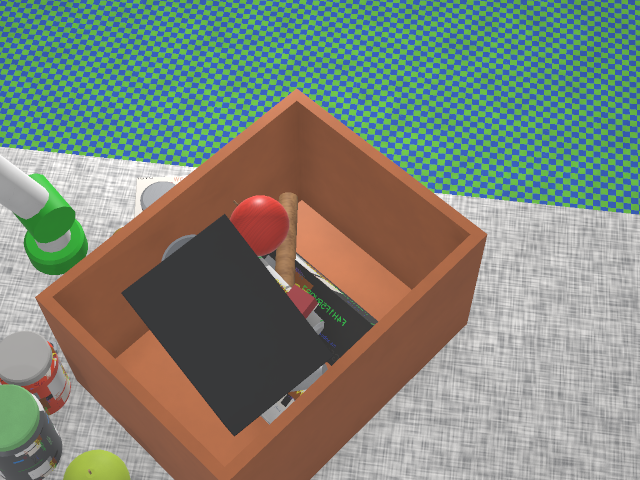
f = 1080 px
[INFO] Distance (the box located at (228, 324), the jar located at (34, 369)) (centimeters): 29
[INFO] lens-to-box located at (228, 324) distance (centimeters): 109
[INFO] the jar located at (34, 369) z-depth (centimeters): 124
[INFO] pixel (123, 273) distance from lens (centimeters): 124
